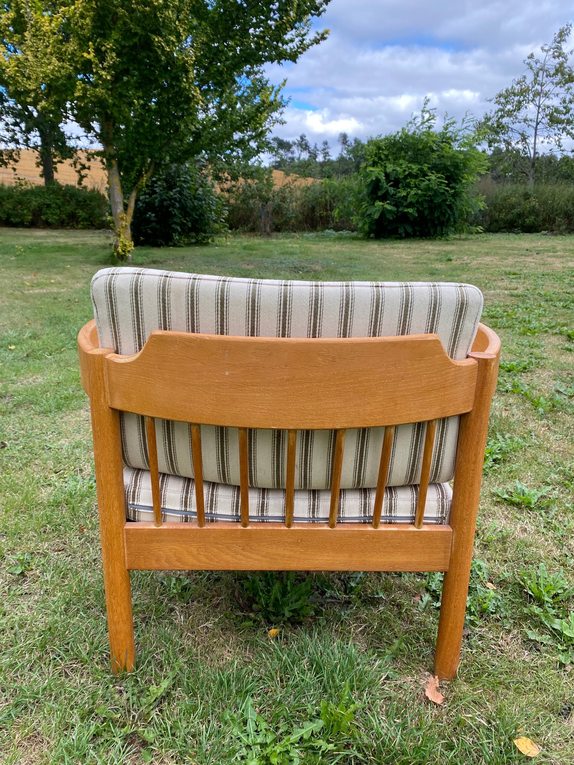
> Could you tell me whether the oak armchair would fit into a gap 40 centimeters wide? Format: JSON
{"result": false}
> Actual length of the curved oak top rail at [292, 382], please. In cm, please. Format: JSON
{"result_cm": 58.3}
